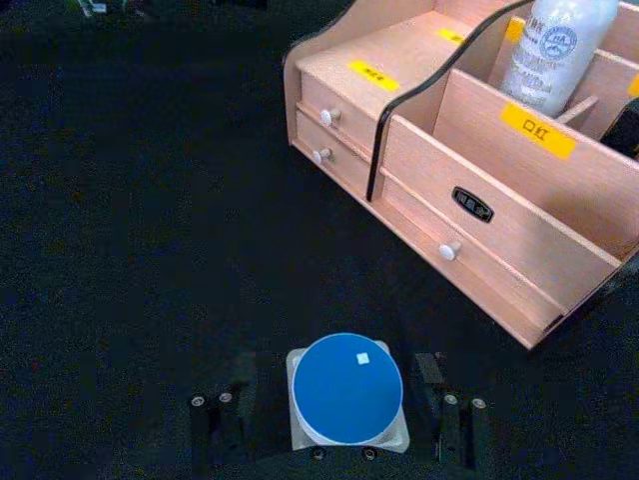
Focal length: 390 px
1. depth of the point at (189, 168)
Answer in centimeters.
36.4 cm from the camera.
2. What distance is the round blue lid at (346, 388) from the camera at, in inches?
Approximately 7.4 in.
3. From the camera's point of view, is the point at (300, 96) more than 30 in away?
No
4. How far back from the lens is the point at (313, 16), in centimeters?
Maybe 56.8 cm.
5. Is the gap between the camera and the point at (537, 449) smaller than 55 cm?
Yes
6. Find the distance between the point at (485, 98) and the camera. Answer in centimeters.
The camera is 26.6 cm from the point at (485, 98).
